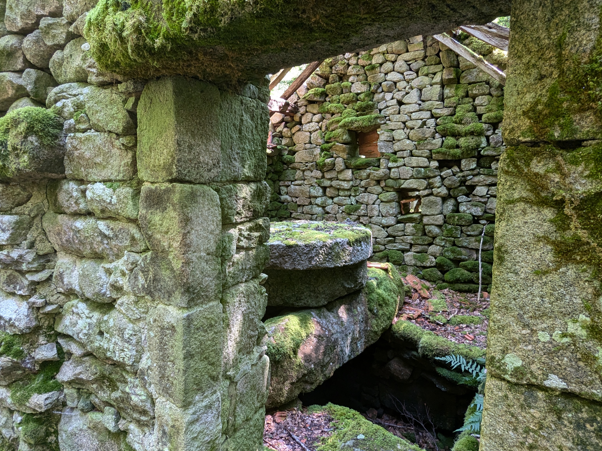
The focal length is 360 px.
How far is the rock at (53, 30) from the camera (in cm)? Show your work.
Opposite edges: (40, 33), (72, 33)
Actual size ≈ 16.3 cm
Apparent size = 72 - 40 = 32 px
Depth = focal length * actual size / apparent size = 360 * 16.3 / 32 = 183.4 cm
